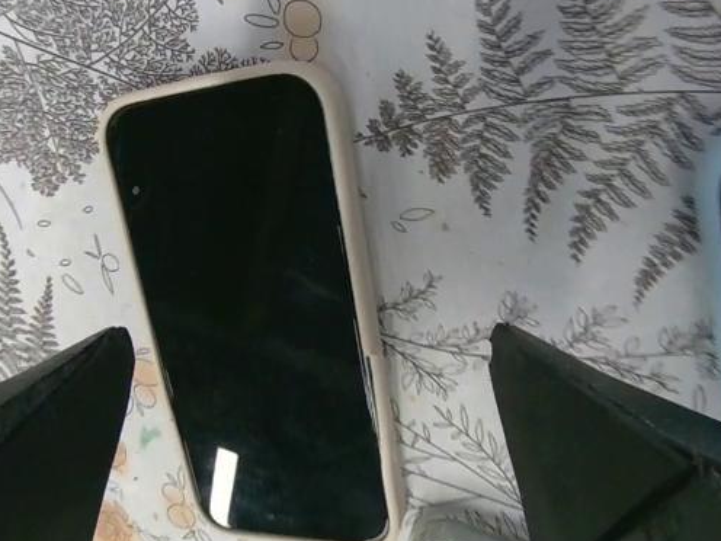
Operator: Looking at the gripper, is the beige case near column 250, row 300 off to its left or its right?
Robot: Easy: left.
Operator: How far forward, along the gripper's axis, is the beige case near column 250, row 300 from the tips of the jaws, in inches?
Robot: 1.1 in along the approach axis.
